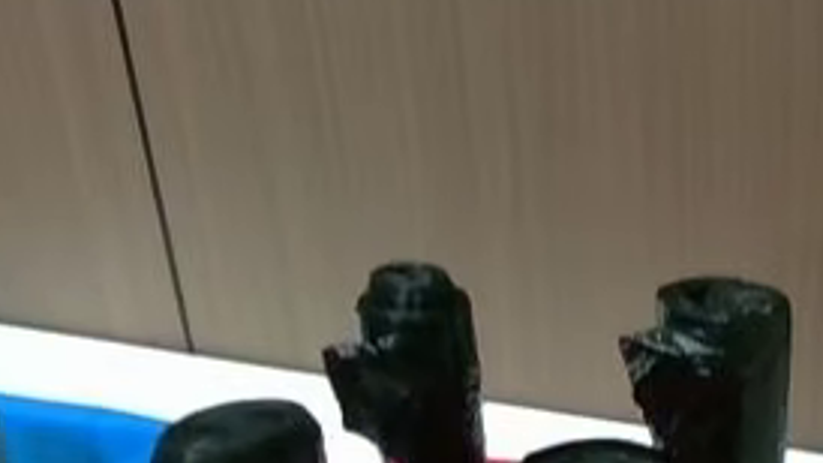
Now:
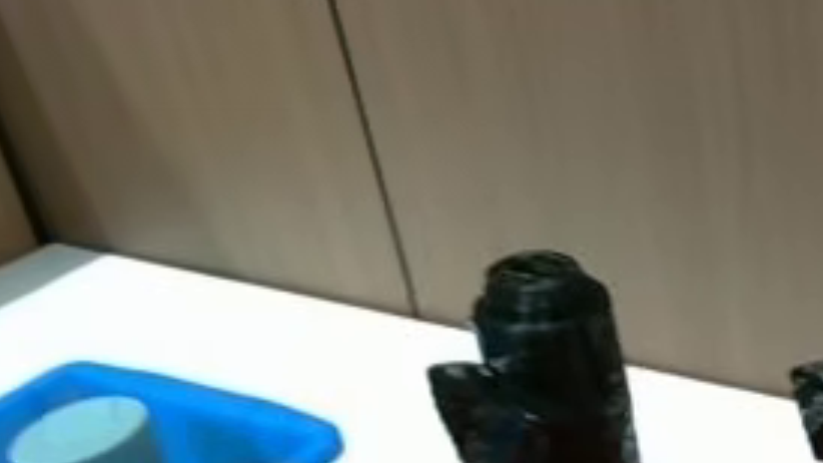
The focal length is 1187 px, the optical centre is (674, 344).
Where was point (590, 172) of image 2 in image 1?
[377, 218]
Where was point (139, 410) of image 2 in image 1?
out of view
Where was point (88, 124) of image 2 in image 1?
out of view
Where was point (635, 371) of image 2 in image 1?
hidden
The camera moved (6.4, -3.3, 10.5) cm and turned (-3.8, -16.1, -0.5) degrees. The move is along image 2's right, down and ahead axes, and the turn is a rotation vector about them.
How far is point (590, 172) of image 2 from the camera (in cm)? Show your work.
In image 1: (377, 218)
Lens distortion: small
Corrected for the turn = (377, 218) rotated by (3.8, 16.1, 0.5) degrees = (717, 141)
Disparity in x = 717 - 590 = 127 px
Pixels from centre = 717 - 674 = 43 px
Depth = (focal length * move right - pixels from centre * move ahead) / disparity = (1187 * 6.4 - 43 * 10.5) / 127 = (7596.8 - 451.5) / 127 = 7145.3 / 127 = 56.3 cm
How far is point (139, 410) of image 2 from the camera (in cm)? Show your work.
In image 1: out of view, so can't triangulate
Depth by eye: about 45.0 cm
